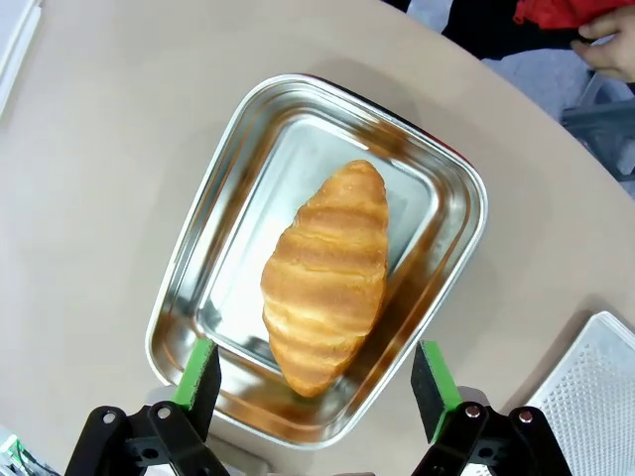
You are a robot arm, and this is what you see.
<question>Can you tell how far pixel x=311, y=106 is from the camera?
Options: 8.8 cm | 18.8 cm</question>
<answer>18.8 cm</answer>
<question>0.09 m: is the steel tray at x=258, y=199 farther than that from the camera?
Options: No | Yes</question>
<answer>Yes</answer>
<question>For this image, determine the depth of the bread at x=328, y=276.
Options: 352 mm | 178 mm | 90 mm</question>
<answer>178 mm</answer>
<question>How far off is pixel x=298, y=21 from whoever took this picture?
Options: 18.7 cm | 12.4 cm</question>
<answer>18.7 cm</answer>
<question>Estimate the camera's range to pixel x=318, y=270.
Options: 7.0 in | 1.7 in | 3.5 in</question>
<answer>7.0 in</answer>
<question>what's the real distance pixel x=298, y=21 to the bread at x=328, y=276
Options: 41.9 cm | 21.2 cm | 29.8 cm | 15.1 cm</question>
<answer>15.1 cm</answer>
